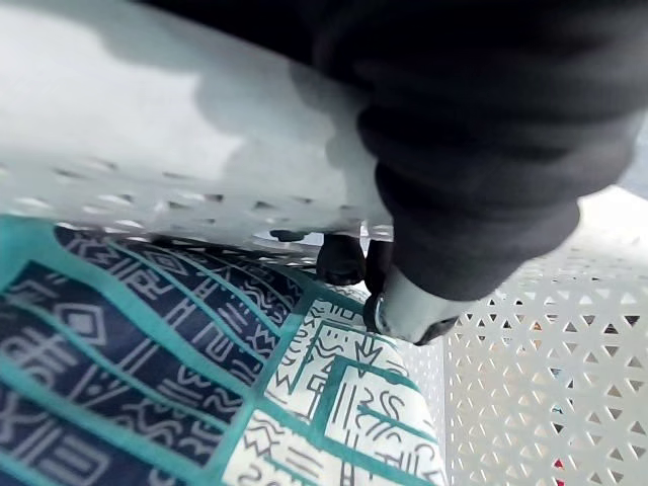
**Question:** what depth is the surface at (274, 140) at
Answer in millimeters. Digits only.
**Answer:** 81

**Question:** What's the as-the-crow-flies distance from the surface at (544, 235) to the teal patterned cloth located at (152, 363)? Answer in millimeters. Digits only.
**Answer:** 143

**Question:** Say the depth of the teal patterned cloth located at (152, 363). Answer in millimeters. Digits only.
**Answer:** 120

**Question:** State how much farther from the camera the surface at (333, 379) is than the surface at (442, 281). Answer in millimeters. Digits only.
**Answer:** 32

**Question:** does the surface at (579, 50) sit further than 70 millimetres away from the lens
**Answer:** no

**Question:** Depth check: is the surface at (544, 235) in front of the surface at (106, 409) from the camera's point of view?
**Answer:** yes

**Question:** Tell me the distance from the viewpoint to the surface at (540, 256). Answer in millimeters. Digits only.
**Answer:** 96

